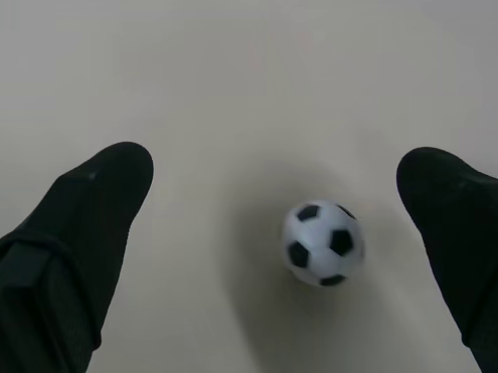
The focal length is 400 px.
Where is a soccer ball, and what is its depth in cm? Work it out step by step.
Location: (322, 242)
Opposite edges: (323, 200), (323, 287)
Size in pixels = 287 - 200 = 87 px
Actual size ≈ 2.6 cm
Depth = focal length * actual size / size in pixels = 400 * 2.6 / 87 = 12.0 cm
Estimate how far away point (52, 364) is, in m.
0.062
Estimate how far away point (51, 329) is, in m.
0.060
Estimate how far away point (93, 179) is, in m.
0.075
